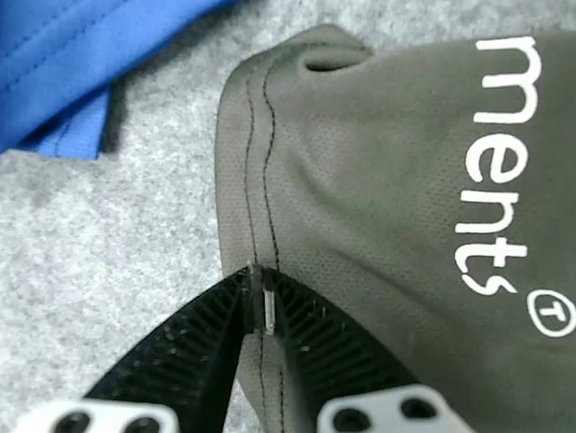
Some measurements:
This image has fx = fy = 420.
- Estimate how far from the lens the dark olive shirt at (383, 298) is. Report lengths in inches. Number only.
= 5.3
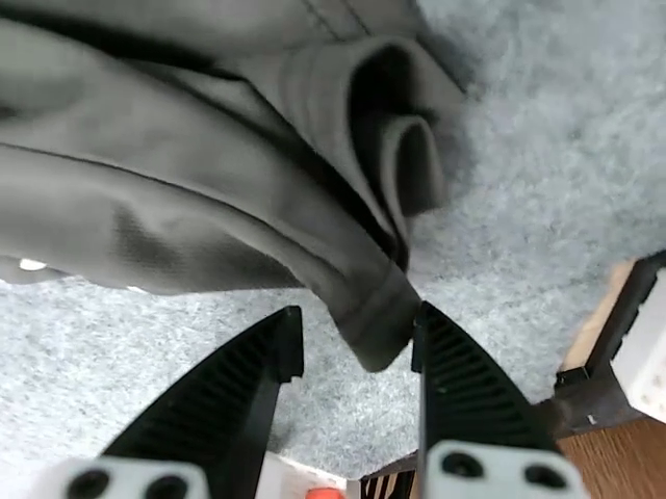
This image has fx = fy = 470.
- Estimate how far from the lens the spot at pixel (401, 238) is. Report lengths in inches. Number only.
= 5.3
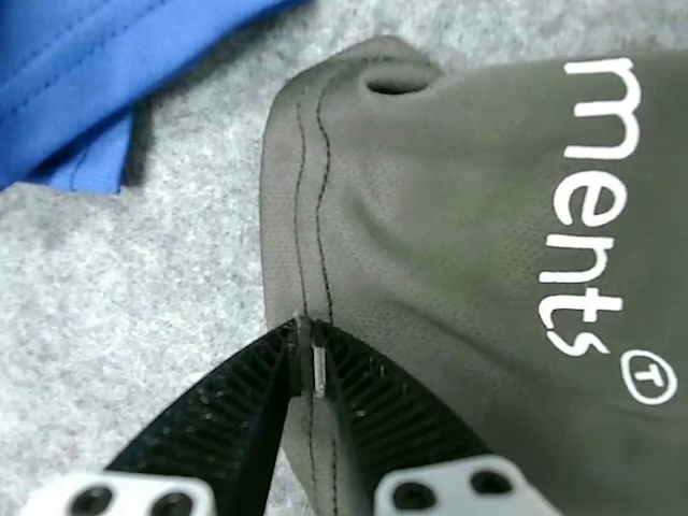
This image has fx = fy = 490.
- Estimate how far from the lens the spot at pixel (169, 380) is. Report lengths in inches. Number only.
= 5.9
